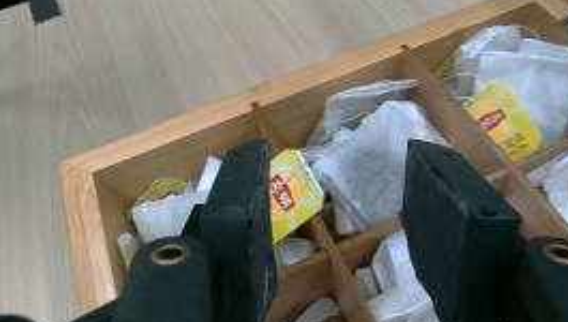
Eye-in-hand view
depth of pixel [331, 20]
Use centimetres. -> ~32.8 centimetres.
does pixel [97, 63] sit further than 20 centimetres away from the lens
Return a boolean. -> True
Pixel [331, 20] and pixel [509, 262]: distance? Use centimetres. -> ~28.0 centimetres.
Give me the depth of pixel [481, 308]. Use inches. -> ~3.0 inches.
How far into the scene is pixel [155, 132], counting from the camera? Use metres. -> ~0.187 metres.
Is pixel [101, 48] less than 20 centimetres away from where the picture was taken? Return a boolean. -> False
